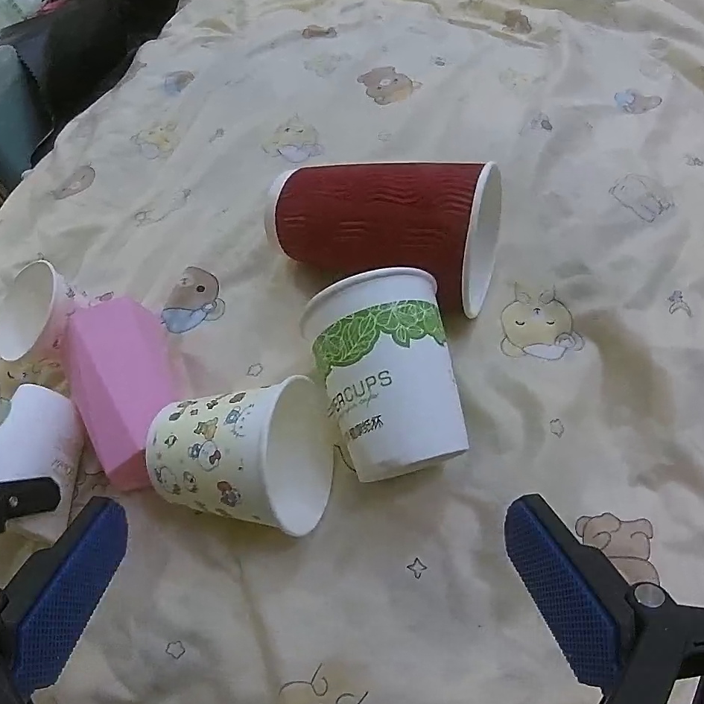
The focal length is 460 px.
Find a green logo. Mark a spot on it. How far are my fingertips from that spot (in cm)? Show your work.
Where the fingertips would meet: at (319, 496), depth ≈ 12.9 cm
Green logo: at (353, 336), depth ≈ 19.3 cm
Forward = object depth - fingertip depth = 19.3 - 12.9 = 6.4 cm
Right of the fingertips ≈ 1.5 cm
Down from the fingertips ≈ -5.1 cm
Straight-line distance = √(forward² + right² + down²) = √(6.4² + 1.5² + (-5.1)²) = 8.3 cm
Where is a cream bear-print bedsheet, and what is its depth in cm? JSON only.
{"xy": [696, 356], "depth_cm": 19.2}
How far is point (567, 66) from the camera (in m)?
0.329
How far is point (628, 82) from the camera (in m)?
0.319
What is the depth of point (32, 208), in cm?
37.4
